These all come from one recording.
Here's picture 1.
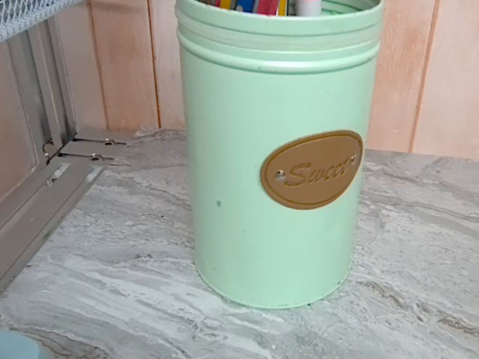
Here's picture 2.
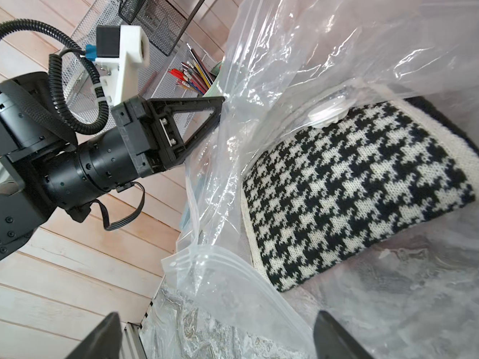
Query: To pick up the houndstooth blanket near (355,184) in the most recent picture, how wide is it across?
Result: 12.4 centimeters
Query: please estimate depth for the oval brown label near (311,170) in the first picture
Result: 25.3 centimeters
